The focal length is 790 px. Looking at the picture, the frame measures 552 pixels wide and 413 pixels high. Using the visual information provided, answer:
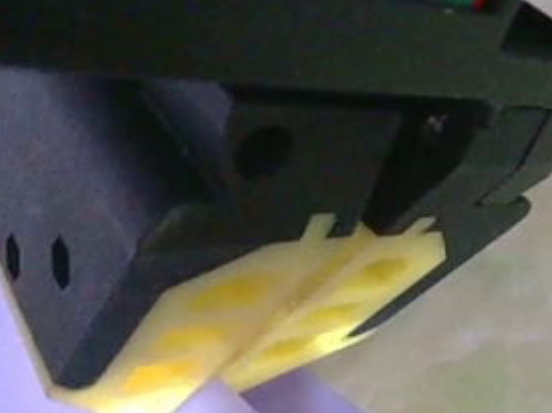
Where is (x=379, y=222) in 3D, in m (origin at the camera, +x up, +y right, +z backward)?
(-0.002, 0.011, -0.086)

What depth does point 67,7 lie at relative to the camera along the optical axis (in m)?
0.048

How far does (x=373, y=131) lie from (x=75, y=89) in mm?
31

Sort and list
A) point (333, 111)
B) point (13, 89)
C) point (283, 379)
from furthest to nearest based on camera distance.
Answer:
point (283, 379), point (13, 89), point (333, 111)

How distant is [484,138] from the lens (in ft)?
0.255

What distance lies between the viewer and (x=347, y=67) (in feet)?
0.204

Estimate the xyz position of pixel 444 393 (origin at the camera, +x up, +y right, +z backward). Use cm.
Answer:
(-3.4, 3.1, -14.3)

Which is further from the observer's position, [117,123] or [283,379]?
[283,379]

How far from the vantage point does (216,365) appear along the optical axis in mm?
108

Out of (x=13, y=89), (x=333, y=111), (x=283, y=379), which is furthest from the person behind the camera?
(x=283, y=379)

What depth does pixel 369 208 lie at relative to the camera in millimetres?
87

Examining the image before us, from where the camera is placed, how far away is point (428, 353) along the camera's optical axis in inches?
5.83

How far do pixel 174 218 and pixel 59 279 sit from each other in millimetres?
23

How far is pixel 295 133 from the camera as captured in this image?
0.229 feet

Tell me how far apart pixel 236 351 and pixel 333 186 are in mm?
38

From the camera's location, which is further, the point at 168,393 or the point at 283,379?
the point at 283,379

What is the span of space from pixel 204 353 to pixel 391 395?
5.9 cm

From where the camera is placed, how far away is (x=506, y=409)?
0.449 ft

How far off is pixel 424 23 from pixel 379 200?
0.027m

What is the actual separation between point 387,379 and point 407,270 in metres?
0.053

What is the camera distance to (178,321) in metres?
0.087

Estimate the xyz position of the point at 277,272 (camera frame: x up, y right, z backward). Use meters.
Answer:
(-0.007, 0.000, -0.086)

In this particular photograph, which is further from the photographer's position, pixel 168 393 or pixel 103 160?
pixel 168 393
